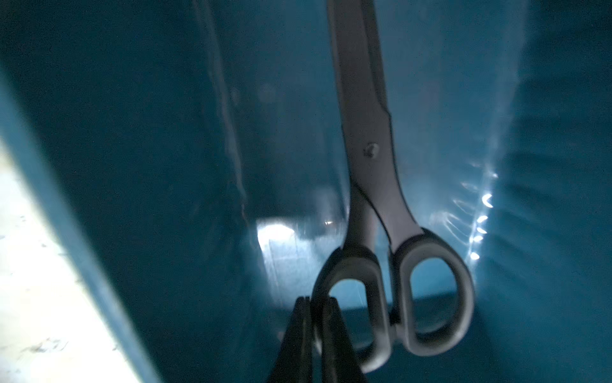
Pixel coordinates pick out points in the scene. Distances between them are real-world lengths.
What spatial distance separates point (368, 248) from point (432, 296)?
8.9cm

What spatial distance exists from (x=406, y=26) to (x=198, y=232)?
0.366ft

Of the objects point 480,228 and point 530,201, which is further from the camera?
point 480,228

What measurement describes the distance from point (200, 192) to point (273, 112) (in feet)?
0.146

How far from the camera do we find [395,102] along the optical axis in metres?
0.100

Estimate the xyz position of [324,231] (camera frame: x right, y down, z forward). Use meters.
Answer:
(0.007, 0.023, 0.117)

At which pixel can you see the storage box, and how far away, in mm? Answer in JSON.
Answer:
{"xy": [132, 132], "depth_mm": 51}

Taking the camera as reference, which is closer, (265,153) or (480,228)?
(265,153)

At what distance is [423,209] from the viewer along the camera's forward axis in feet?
0.393

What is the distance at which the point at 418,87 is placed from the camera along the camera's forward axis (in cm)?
9.9

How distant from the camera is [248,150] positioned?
0.101 metres

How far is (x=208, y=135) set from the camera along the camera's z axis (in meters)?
0.084

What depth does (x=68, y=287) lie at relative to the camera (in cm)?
11.8

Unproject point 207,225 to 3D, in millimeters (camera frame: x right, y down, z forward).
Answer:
(-39, 13, 79)

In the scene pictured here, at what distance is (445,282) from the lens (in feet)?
0.457

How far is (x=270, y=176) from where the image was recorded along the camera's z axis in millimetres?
105

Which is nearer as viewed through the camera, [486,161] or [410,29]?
[410,29]

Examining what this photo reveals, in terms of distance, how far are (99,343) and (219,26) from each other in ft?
0.599
